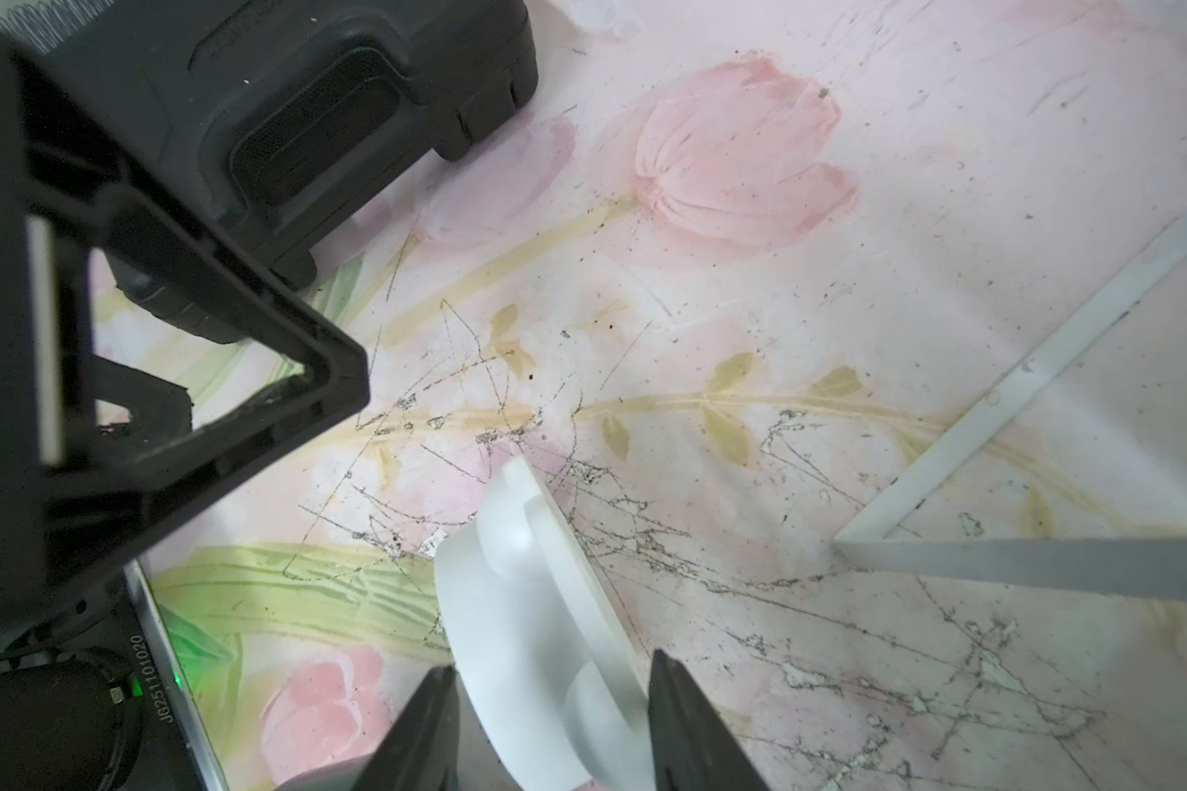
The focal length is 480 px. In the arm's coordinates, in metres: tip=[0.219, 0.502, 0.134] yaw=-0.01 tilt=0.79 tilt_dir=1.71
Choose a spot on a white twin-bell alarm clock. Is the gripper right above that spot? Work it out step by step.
White twin-bell alarm clock: at (529, 628)
Going straight down, the gripper lands at: (564, 670)
Gap right in the picture ≈ -0.009 m
Gap up in the picture ≈ 0.008 m
Picture right, in the arm's axes = (cos(yaw), sin(yaw)) = (cos(-0.01), sin(-0.01)) = (1.000, -0.010)
Picture up, in the arm's axes = (-sin(yaw), cos(yaw)) = (0.010, 1.000)
Move = gap right * picture right + gap up * picture up = -0.009 * (1.000, -0.010) + 0.008 * (0.010, 1.000) = (-0.009, 0.008) m
Target = tip + move = (0.219, 0.502) + (-0.009, 0.008) = (0.210, 0.510) m
Distance to move = sqrt((-0.009)^2 + 0.008^2) = 0.012 m
Lined up (within 0.02 m)? 0.012 < 0.02, so yes
